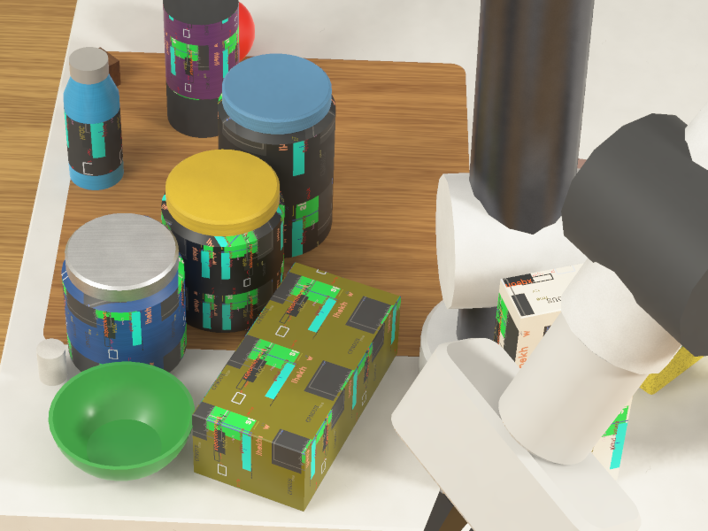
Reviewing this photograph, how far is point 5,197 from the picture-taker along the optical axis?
8.478ft

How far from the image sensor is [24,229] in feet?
8.34

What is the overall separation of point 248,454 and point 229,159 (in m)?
0.23

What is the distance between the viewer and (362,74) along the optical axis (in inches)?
68.50

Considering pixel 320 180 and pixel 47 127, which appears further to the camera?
pixel 47 127

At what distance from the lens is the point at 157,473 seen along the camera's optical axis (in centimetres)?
140.9

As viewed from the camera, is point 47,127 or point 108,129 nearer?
point 108,129

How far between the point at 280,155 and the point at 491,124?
0.23 meters

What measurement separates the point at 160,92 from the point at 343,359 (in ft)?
1.32

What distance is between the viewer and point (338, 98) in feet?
5.63

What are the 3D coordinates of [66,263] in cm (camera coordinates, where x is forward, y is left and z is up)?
(141.6, 20.0, 0.2)

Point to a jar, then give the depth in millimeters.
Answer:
(226, 236), 1442 millimeters

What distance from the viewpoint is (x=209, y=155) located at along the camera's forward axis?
1483 mm

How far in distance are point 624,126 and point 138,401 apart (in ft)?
1.69

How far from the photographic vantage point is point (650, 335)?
1053 millimetres

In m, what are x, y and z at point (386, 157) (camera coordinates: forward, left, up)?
(1.662, -0.026, 0.089)

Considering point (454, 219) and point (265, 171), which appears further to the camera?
point (265, 171)

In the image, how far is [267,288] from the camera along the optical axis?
1491mm
